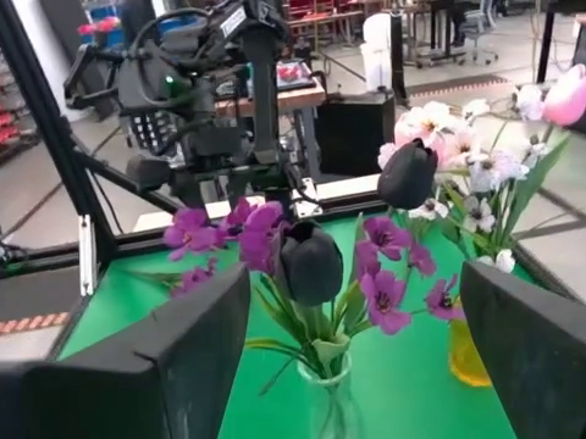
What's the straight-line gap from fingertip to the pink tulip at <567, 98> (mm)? My estimate: 317 mm.
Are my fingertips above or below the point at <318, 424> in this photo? The fingertips appear above the point at <318, 424> in the photo.
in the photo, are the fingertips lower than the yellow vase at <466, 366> No.
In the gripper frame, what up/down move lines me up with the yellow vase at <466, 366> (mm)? Go 264 mm down.
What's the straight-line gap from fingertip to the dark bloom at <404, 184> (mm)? My estimate: 154 mm.
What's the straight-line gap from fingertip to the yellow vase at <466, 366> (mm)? My estimate: 410 mm.
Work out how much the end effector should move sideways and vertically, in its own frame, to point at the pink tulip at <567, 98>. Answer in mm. Move 200 mm right and 33 mm up.
